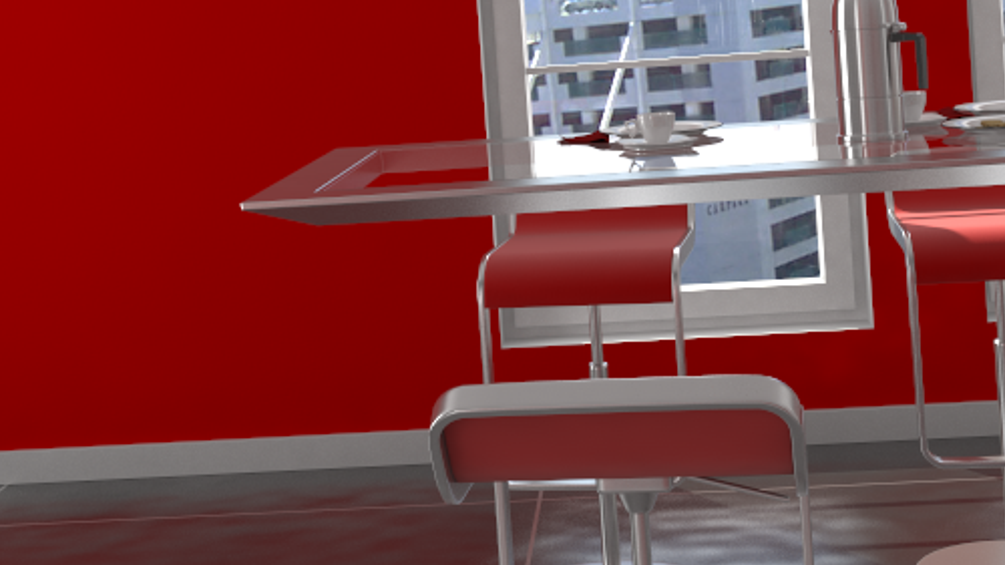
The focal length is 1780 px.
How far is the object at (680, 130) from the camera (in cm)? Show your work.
Edges: (611, 127), (717, 127)
Real size ~ 18.7 cm
Apparent size = 717 - 611 = 106 px
Distance = focal length * real size / apparent size = 1780 * 18.7 / 106 = 314.0 cm
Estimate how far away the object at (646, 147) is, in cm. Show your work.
Edges: (611, 147), (698, 140)
Real size ~ 14.3 cm
Apparent size = sqrt((698 - 611)**2 + (147 - 140)**2) = 87 px
Distance = focal length * real size / apparent size = 1780 * 14.3 / 87 = 292.6 cm
